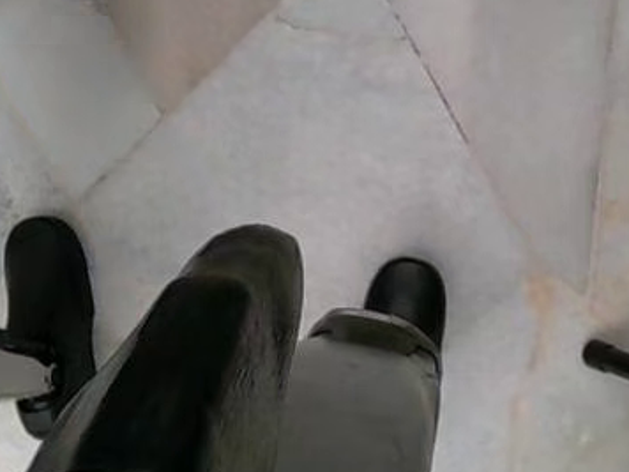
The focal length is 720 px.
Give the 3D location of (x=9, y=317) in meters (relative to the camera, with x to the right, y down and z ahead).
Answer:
(-0.255, 0.067, 0.640)

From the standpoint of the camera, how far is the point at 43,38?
636mm

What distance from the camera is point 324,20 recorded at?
60.1 cm

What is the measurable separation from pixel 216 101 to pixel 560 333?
0.356m

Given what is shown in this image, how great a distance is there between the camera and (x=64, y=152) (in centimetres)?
64.5

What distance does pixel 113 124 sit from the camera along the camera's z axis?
63.6 centimetres

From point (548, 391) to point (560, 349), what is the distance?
0.038m

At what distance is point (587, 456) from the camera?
608 mm

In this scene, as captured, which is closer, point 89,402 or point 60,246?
point 89,402

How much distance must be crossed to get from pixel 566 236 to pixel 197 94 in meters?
0.339

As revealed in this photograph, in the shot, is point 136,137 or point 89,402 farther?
point 136,137

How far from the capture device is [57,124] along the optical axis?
64.3cm

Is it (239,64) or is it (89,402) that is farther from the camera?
(239,64)

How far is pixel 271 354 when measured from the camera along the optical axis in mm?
84

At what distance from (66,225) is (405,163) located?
0.986 feet

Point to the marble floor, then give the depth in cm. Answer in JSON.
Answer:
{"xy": [409, 62], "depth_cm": 59.4}

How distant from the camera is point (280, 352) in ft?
0.295

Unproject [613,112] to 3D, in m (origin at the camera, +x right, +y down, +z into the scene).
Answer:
(0.252, -0.104, 0.572)
